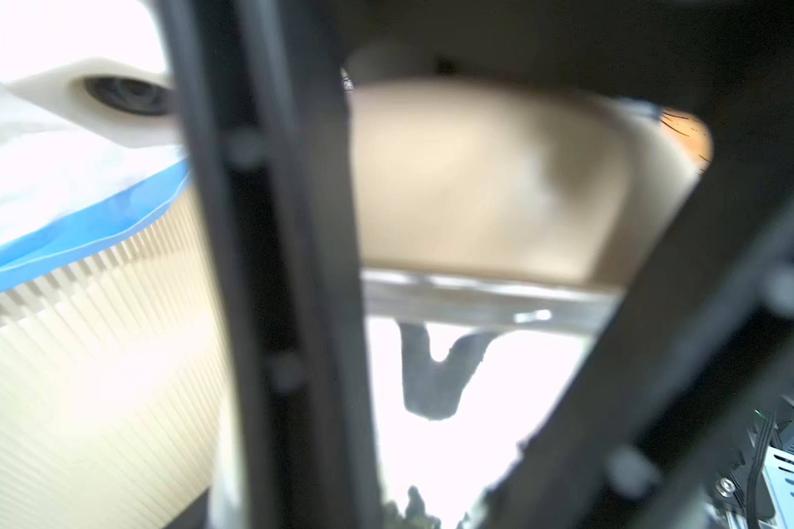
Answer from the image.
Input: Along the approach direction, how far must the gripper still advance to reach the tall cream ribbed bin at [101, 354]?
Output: ~7.1 cm
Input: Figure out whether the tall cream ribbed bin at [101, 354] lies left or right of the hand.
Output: Left
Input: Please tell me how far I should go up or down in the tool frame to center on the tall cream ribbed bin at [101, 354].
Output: 3.0 cm down
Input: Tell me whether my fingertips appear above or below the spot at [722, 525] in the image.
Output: Above
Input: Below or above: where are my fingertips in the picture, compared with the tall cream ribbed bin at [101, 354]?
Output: Below
